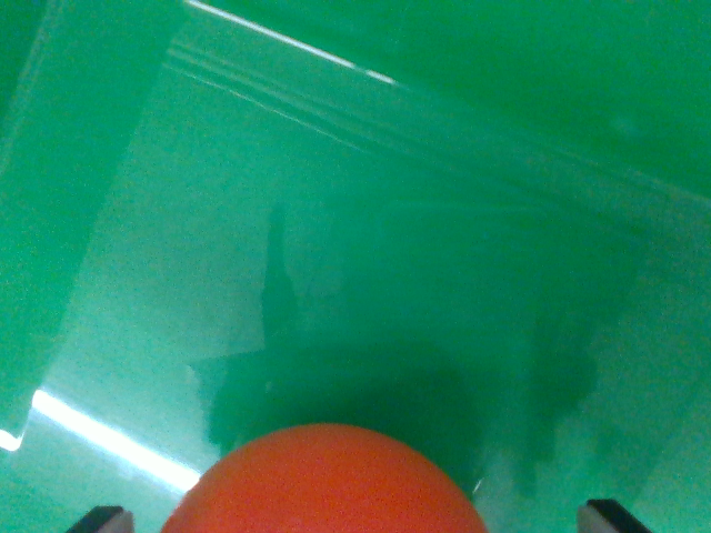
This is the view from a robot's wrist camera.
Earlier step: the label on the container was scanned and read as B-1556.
At what distance from the camera does the round orange-red fruit near (329, 483) appear in centimeters? Tell me briefly.
12 centimeters, roughly.
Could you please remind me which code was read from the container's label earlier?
B-1556
what depth is the green bin near (367, 278) at
Report lengths in centimeters. Tell me briefly.
The camera is 17 centimeters from the green bin near (367, 278).
How far is the point at (469, 425) from me, looking through this camera in centimeters? Tell me briefly.
17 centimeters.
So how far is the green bin near (367, 278) from the point at (44, 515) in centimeters? Tell me briefly.
Best guess: 10 centimeters.
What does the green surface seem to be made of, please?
It seems to be made of smooth, shiny plastic.
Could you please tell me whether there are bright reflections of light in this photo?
Yes, there are.
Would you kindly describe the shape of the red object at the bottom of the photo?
The part in view has a rounded, dome-like outline.
